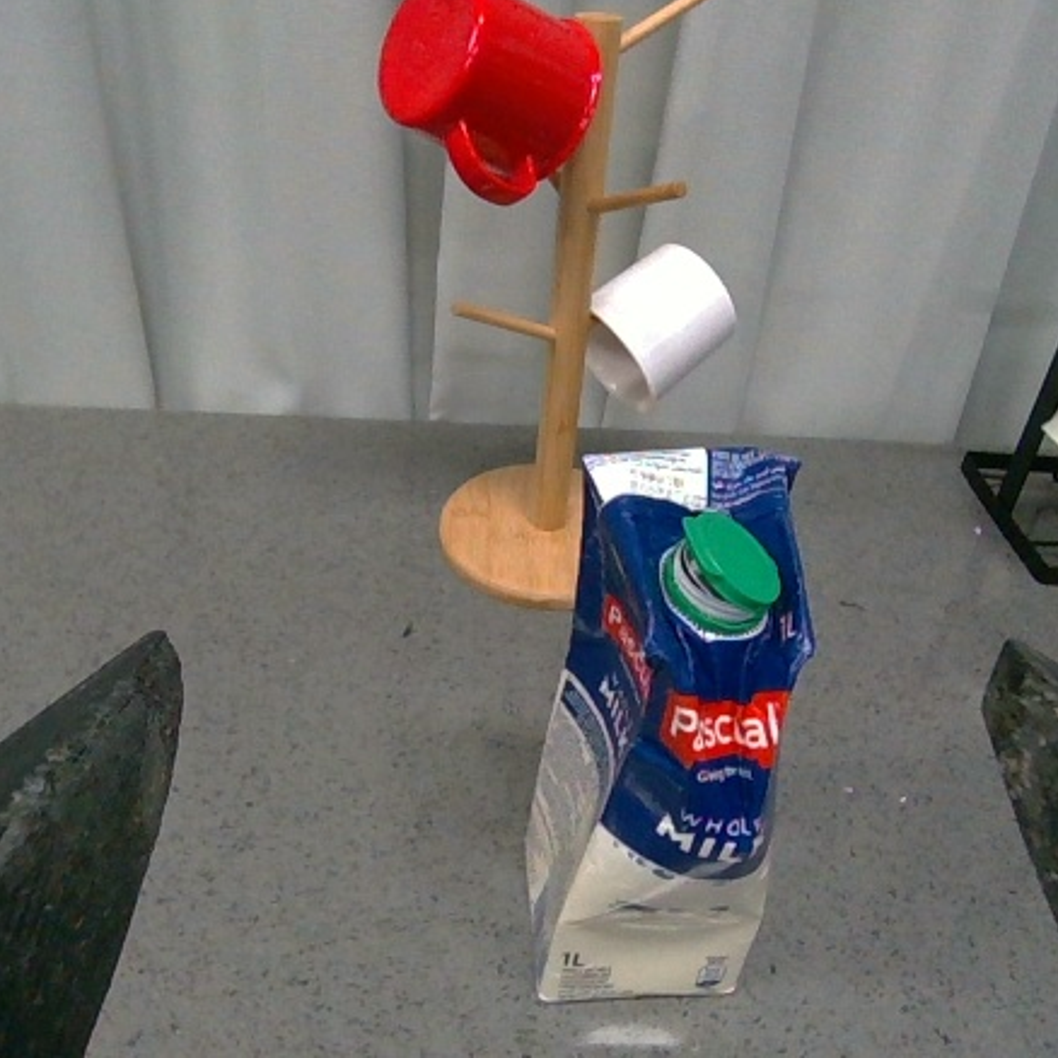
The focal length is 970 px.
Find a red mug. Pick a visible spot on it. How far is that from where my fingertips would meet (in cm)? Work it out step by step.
Where the fingertips would meet: at (584, 668), depth ≈ 10.2 cm
Red mug: at (484, 73), depth ≈ 37.6 cm
Forward = object depth - fingertip depth = 37.6 - 10.2 = 27.4 cm
Right of the fingertips ≈ -1.1 cm
Down from the fingertips ≈ -18.3 cm
Distance = √(forward² + right² + down²) = √(27.4² + (-1.1)² + (-18.3)²) = 33.0 cm
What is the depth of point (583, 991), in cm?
34.9
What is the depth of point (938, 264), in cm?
63.5
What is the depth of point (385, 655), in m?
0.49
